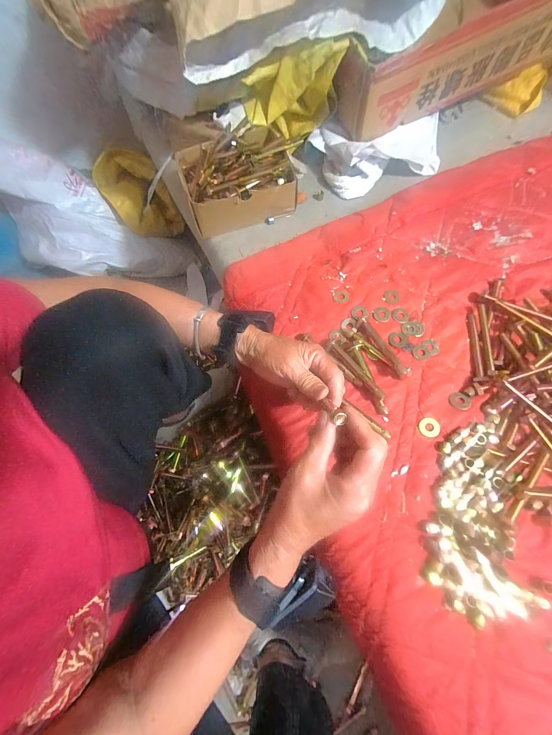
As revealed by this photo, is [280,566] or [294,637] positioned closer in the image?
[280,566]

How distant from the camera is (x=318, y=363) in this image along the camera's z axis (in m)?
0.30

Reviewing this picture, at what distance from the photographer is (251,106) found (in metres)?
0.48

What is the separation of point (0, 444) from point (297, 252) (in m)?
0.43

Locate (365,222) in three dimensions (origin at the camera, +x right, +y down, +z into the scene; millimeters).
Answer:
(148, -240, 454)

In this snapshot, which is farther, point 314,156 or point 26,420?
point 314,156

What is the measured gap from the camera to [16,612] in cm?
19.0

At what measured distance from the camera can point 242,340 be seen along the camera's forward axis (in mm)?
323

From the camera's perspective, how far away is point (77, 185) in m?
0.81

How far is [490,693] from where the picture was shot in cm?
26.3

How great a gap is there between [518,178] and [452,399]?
0.44 meters

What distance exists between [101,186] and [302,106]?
0.69m

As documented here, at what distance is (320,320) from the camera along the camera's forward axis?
41.0 cm

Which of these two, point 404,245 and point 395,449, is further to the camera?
point 404,245

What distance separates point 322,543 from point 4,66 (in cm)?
143.7

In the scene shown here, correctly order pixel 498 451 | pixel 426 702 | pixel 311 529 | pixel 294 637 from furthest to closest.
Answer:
pixel 294 637 > pixel 498 451 > pixel 426 702 > pixel 311 529

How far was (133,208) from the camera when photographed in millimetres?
829

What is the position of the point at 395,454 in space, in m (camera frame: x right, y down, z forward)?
(0.150, 0.110, 0.344)

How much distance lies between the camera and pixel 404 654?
0.27 m

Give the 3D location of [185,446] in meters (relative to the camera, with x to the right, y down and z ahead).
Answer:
(-0.189, 0.166, 0.571)

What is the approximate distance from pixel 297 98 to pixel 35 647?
0.74m

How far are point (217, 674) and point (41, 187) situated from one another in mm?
1144

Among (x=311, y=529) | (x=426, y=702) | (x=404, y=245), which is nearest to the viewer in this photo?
(x=311, y=529)
